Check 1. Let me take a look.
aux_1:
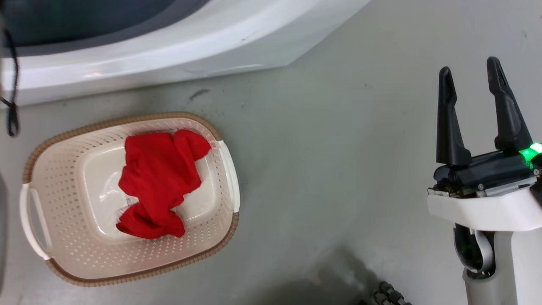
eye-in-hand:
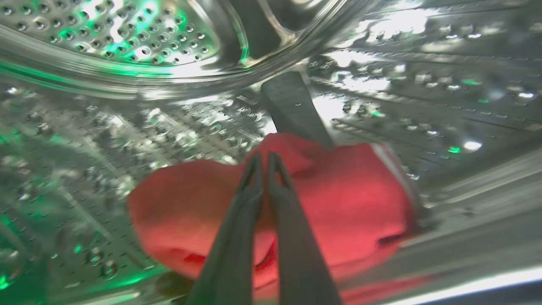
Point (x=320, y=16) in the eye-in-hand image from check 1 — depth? about 27.7 cm
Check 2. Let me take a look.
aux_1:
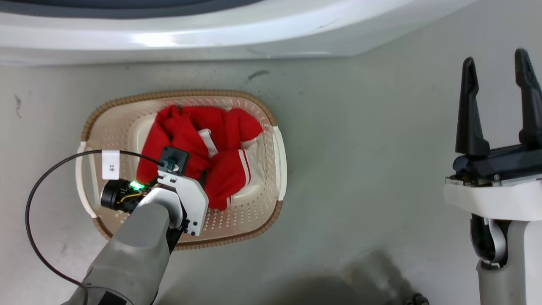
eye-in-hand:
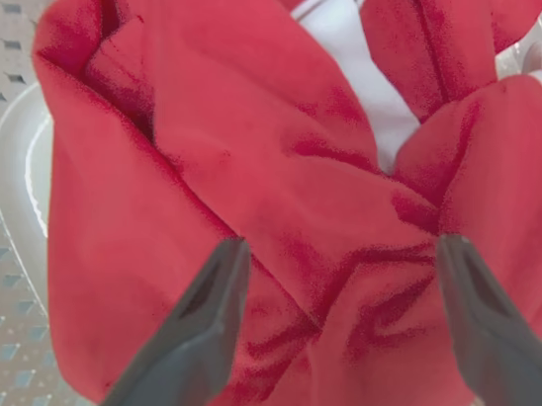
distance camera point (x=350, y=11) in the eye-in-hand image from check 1 about 26.3 cm
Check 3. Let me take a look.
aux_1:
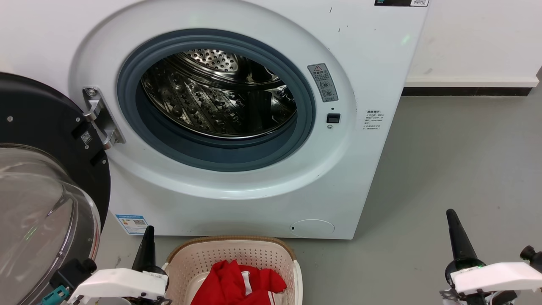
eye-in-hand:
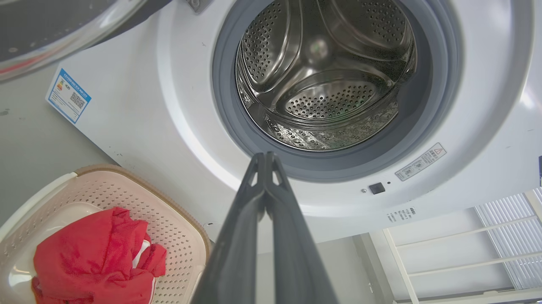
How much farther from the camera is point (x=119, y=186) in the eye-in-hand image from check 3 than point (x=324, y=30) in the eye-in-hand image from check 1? 9.7 cm
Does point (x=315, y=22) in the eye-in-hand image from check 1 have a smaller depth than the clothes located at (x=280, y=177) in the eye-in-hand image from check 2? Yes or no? no
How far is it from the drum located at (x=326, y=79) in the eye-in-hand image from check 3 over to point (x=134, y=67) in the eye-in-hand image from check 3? about 53.4 cm
